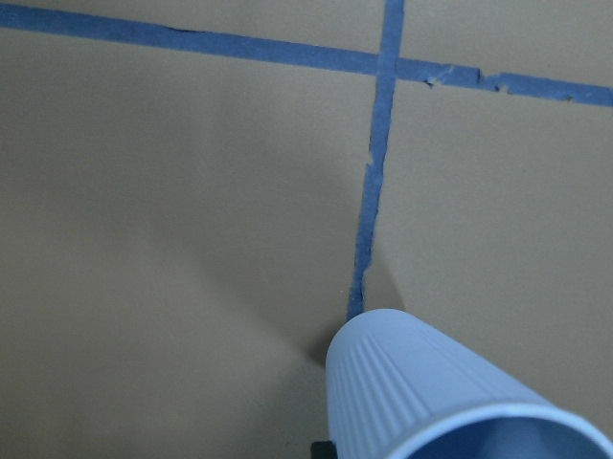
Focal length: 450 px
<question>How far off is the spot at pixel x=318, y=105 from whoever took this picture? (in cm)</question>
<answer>21.2</answer>
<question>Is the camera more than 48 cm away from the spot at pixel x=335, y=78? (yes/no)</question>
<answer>no</answer>
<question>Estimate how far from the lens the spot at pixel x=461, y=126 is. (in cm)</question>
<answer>22.3</answer>
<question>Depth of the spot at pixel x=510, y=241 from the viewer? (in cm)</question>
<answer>23.8</answer>
